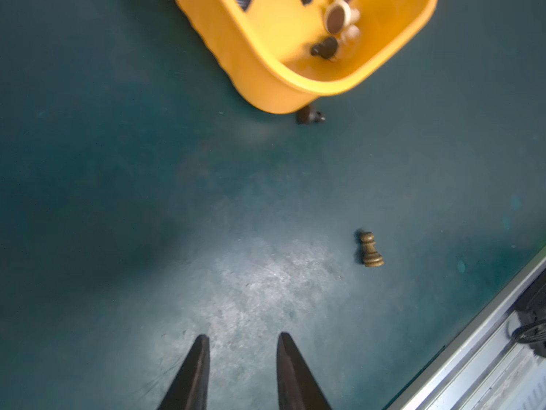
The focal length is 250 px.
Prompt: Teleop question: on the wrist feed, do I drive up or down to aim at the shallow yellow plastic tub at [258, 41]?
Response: Up.

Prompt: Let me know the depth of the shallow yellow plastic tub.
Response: Approximately 12.6cm.

